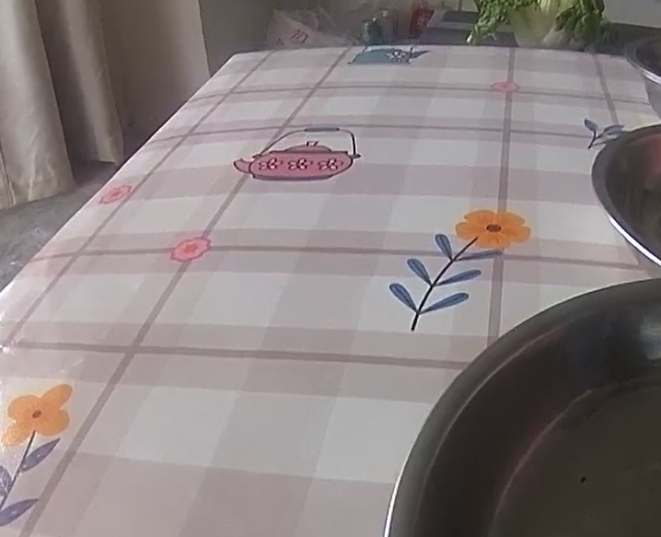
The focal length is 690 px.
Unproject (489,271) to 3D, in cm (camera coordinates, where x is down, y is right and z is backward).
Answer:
(0.1, 6.9, -29.7)

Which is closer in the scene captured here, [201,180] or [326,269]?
[326,269]

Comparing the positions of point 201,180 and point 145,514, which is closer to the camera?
point 145,514

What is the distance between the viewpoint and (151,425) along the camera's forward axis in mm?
242

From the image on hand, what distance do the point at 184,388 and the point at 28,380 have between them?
0.077 m

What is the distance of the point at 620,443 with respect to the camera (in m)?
0.169

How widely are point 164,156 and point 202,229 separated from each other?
0.394 ft

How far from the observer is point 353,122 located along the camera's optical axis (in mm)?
454

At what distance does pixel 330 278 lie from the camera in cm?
30.5

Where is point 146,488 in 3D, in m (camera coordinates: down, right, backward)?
(0.070, -0.064, -0.217)

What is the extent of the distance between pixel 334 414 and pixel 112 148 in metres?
1.571

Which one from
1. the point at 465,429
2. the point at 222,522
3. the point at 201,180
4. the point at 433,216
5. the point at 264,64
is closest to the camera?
the point at 465,429

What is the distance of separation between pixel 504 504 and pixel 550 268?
159mm

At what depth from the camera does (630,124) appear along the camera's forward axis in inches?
16.84

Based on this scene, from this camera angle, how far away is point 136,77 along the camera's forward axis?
5.848 feet

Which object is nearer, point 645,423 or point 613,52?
point 645,423

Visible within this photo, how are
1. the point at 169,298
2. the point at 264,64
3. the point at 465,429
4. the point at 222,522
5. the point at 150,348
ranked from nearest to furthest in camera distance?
the point at 465,429 → the point at 222,522 → the point at 150,348 → the point at 169,298 → the point at 264,64

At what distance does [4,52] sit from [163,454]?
4.812ft

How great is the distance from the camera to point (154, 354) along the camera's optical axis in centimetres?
27.6

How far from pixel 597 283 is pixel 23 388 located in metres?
0.251

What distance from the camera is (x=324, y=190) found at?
0.375 m

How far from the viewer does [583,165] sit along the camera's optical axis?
1.236 feet

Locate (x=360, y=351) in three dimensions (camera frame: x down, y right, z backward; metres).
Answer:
(0.032, 0.011, -0.262)
